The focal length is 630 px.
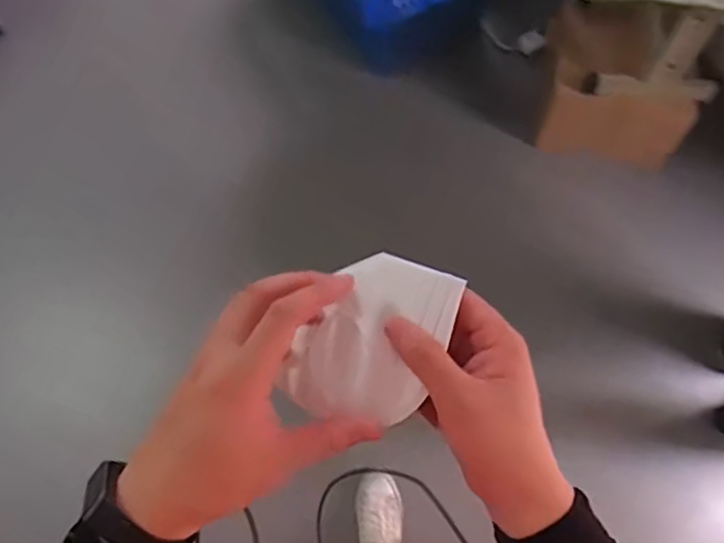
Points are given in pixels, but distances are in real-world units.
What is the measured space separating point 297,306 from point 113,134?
183.3cm

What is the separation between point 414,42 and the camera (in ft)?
7.223

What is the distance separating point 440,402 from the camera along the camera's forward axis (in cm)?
36.6

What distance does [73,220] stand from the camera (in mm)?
1976

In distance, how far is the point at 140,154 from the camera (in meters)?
2.053

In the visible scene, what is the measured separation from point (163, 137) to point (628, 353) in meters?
1.563

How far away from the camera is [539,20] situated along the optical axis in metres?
1.922

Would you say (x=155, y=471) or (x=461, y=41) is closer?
(x=155, y=471)

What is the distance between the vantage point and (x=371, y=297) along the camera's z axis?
399 millimetres

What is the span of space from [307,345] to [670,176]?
1878 mm

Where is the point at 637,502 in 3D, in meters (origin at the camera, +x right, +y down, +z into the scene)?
(0.691, 0.579, 1.570)

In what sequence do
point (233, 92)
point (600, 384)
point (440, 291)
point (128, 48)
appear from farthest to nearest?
point (233, 92) → point (128, 48) → point (600, 384) → point (440, 291)

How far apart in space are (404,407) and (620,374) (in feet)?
4.840

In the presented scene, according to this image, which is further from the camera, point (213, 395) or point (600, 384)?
point (600, 384)

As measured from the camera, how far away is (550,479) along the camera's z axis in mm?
351

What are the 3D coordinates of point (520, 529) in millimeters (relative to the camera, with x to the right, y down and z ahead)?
(90, 147, 357)

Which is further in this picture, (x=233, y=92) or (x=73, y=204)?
(x=233, y=92)

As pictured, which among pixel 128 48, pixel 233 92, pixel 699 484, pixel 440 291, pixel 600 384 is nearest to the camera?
pixel 440 291

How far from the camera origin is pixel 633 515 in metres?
1.572

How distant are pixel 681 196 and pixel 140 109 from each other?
1.712 metres

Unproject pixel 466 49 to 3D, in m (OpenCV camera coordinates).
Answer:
(0.374, -0.790, 2.273)

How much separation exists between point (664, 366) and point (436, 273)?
4.643 ft

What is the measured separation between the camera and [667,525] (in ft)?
4.944
